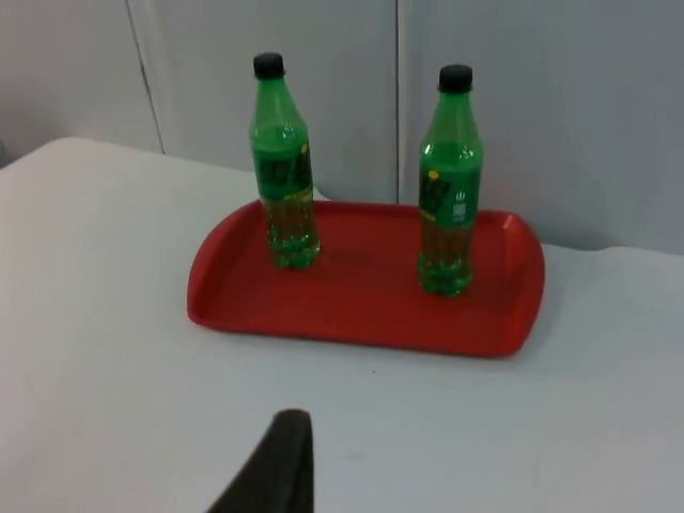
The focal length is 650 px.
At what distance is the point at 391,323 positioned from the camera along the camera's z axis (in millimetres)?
674

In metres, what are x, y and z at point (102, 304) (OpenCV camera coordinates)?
(-0.271, 0.033, 0.744)

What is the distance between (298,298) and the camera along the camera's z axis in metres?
0.718

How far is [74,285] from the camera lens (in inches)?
30.59

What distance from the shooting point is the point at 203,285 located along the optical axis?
28.45 inches

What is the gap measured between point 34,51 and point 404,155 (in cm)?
62.1

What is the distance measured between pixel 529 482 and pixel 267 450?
1.548 ft

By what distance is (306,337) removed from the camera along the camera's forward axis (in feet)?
2.185

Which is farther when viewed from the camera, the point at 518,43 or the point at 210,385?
the point at 518,43

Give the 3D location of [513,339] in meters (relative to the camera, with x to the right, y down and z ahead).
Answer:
(0.166, 0.062, 0.628)

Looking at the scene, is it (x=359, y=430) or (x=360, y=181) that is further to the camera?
(x=360, y=181)

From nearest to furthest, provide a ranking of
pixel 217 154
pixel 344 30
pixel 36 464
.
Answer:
pixel 36 464 → pixel 344 30 → pixel 217 154

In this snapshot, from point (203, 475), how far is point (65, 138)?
783 mm

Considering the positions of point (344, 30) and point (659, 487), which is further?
point (344, 30)

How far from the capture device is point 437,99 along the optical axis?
760mm

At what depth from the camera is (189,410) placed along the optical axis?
60.5 centimetres

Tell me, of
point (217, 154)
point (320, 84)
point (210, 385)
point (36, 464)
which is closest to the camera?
point (36, 464)

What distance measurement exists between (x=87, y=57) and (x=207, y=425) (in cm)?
65.8

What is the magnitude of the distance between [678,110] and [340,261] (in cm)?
38.3

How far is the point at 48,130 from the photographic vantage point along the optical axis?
1126mm

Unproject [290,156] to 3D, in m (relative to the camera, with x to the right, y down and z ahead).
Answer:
(-0.052, -0.123, 0.672)

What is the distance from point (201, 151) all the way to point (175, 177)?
57mm

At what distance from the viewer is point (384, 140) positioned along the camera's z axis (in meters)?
0.828
